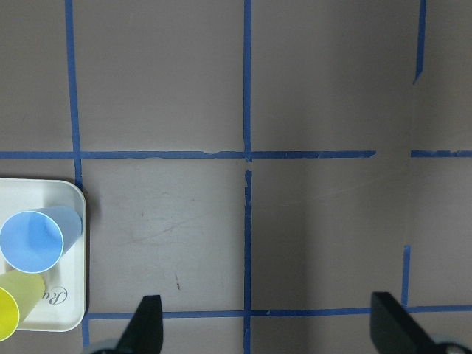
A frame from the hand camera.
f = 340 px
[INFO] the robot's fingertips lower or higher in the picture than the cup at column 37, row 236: Lower.
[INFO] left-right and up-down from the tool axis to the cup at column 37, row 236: 0.29m left and 0.06m down.
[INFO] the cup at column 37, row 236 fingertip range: 0.42m.
